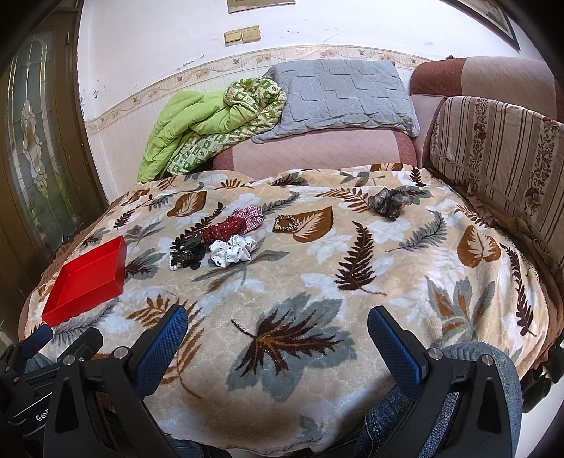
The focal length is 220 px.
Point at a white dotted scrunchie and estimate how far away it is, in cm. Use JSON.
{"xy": [233, 252], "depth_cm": 36.9}
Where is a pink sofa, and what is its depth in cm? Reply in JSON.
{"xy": [317, 148], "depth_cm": 70.6}
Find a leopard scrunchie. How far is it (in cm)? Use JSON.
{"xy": [286, 223], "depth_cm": 48.2}
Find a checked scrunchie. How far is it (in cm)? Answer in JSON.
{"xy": [252, 216], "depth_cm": 48.3}
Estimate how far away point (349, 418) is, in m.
0.157
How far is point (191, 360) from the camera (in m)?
0.223
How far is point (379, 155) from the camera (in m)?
0.688
